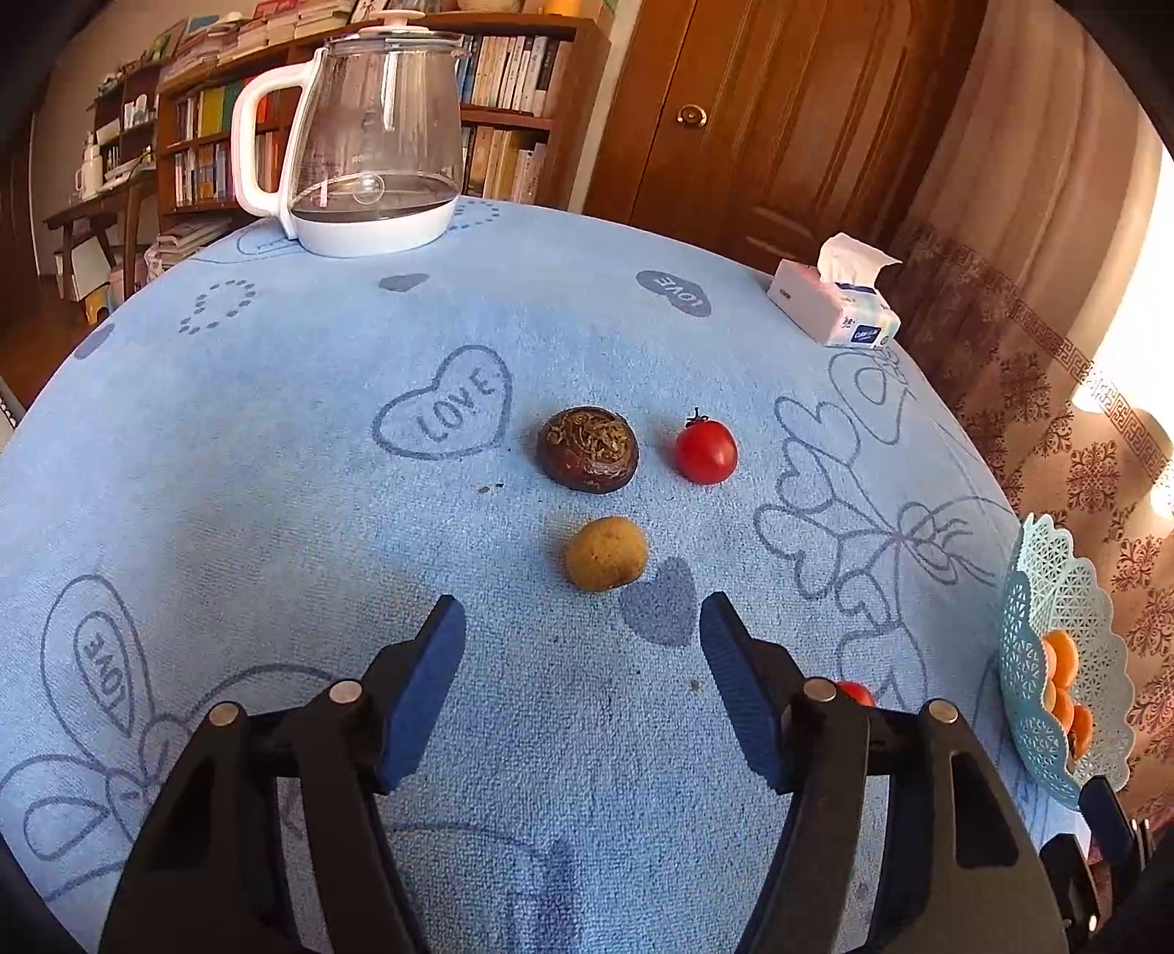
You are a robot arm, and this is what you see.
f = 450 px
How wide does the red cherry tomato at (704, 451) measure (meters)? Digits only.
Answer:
0.031
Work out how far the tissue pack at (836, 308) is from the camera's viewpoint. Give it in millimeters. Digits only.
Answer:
334
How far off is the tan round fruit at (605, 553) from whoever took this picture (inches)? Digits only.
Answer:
5.7
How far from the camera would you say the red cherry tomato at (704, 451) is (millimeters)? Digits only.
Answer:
193
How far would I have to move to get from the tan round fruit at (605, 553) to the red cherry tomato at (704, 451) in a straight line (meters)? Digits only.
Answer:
0.077
